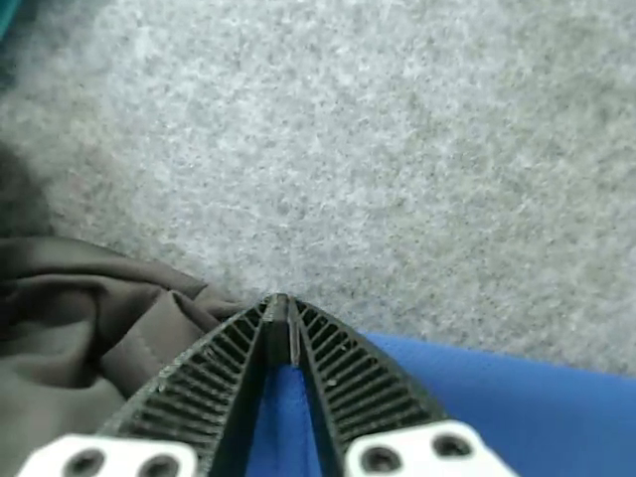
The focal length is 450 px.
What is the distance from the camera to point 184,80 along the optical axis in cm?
12.5

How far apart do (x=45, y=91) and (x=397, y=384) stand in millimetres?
121

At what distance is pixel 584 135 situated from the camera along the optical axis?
0.12m

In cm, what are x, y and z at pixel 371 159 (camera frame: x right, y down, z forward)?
(1.7, -2.0, 12.3)

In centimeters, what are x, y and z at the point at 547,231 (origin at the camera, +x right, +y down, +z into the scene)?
(6.4, -0.1, 12.2)

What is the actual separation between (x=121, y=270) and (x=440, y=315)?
0.09m

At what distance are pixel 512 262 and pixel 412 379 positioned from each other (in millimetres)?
51

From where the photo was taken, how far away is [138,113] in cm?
12.6

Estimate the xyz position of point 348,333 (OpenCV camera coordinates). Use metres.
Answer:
(0.009, 0.023, 0.105)

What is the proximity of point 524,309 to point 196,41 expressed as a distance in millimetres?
115

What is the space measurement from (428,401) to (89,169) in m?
0.11

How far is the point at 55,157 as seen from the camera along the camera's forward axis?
0.13m

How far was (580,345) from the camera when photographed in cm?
12.2

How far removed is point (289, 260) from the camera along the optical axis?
0.412 ft

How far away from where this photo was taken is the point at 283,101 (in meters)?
0.12

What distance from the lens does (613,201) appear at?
12.0cm

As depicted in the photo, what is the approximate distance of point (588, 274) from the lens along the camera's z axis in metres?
0.12

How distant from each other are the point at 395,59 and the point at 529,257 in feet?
0.21
